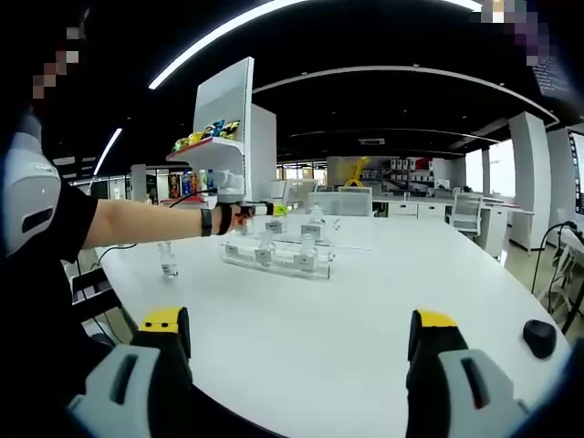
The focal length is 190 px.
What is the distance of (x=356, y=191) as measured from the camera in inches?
90.77

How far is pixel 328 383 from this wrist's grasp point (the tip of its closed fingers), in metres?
0.139

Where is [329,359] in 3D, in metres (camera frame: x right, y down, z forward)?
(0.040, 0.181, 0.201)

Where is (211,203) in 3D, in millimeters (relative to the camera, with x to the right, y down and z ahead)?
(-528, -98, 1065)

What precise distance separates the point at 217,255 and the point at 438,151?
6.477 meters

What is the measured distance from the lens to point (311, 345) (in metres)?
0.230

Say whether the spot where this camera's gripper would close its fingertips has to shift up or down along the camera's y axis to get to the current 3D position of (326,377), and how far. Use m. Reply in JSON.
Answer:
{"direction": "down", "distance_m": 0.132}

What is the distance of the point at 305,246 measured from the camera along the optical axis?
1.514 feet

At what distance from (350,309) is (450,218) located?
2472mm

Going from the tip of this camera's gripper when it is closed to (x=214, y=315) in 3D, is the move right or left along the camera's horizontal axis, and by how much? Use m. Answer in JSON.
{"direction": "left", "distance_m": 0.162}

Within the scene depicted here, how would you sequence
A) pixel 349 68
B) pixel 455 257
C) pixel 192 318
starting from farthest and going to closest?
pixel 349 68 → pixel 455 257 → pixel 192 318

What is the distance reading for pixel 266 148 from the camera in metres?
3.505

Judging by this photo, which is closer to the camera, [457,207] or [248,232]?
[248,232]

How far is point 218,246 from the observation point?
68.2cm

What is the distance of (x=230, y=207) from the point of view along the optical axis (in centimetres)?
42.7

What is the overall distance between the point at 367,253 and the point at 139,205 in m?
0.617

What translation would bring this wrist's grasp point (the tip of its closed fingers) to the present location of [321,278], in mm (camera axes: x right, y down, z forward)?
(40, 81, 305)

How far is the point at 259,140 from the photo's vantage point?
10.867ft

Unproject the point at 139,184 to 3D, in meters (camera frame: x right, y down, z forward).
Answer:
(-6.216, -1.379, 5.452)

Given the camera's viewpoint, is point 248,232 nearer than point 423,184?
Yes

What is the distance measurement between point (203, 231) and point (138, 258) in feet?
1.349

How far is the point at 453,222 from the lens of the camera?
189.1cm

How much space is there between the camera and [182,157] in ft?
4.210

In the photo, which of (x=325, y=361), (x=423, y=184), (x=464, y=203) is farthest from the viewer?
(x=423, y=184)

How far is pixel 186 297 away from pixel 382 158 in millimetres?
6617

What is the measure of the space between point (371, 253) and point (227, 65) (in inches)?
118.74

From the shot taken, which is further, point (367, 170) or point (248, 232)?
point (367, 170)
